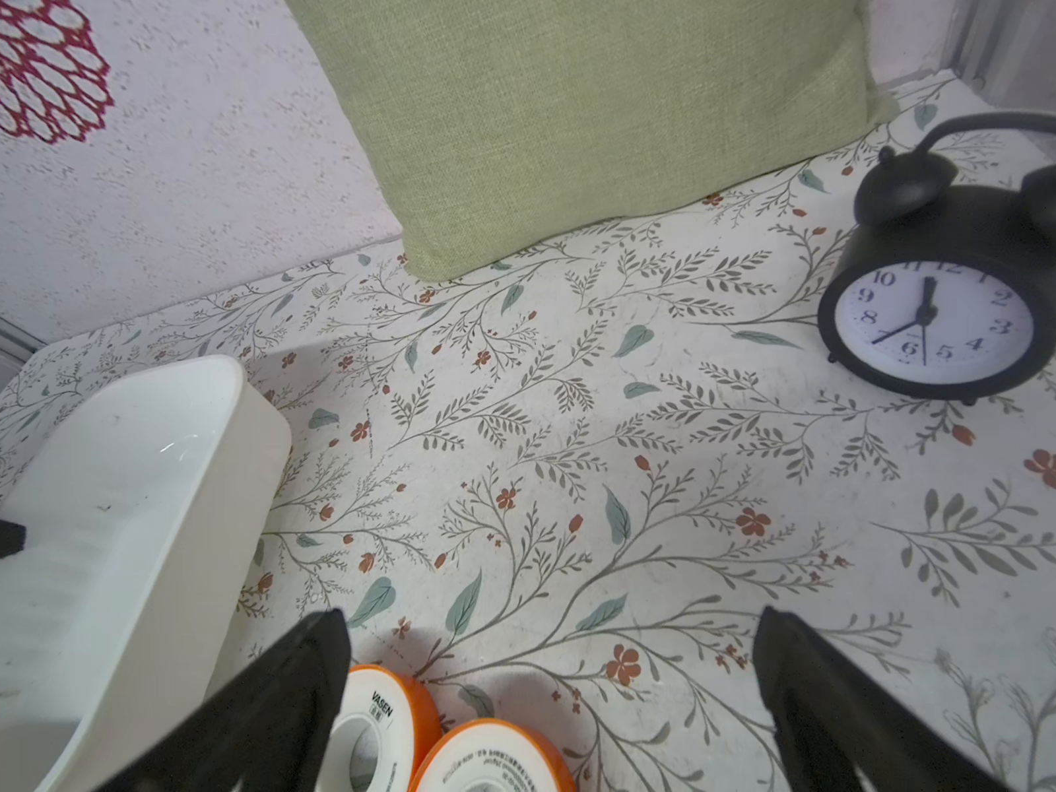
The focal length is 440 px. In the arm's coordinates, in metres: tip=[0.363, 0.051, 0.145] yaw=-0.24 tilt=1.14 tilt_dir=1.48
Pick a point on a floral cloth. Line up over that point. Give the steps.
Floral cloth: pixel (593, 460)
Where the gripper would land: (648, 699)
Error right in the image ~ -0.019 m
Error up in the image ~ 0.116 m
Image right, in the arm's axes = (cos(yaw), sin(yaw)) = (cos(-0.24), sin(-0.24)) = (0.971, -0.238)
Image up, in the arm's axes = (-sin(yaw), cos(yaw)) = (0.238, 0.971)
Move = error right * image right + error up * image up = -0.019 * (0.971, -0.238) + 0.116 * (0.238, 0.971) = (0.009, 0.117) m
Goal = tip + move = (0.363, 0.051) + (0.009, 0.117) = (0.372, 0.168) m
Distance to move = sqrt(0.009**2 + 0.117**2) = 0.117 m
Lined up before moving (within 0.02 m)? 0.117 >= 0.02, so no
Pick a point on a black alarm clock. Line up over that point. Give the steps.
Black alarm clock: pixel (945, 303)
Where the gripper would land: (648, 699)
Error right in the image ~ 0.155 m
Error up in the image ~ 0.129 m
Image right, in the arm's axes = (cos(yaw), sin(yaw)) = (cos(-0.24), sin(-0.24)) = (0.971, -0.238)
Image up, in the arm's axes = (-sin(yaw), cos(yaw)) = (0.238, 0.971)
Move = error right * image right + error up * image up = 0.155 * (0.971, -0.238) + 0.129 * (0.238, 0.971) = (0.181, 0.088) m
Goal = tip + move = (0.363, 0.051) + (0.181, 0.088) = (0.544, 0.139) m
Distance to move = sqrt(0.181**2 + 0.088**2) = 0.201 m
Lined up before moving (within 0.02 m)? 0.201 >= 0.02, so no
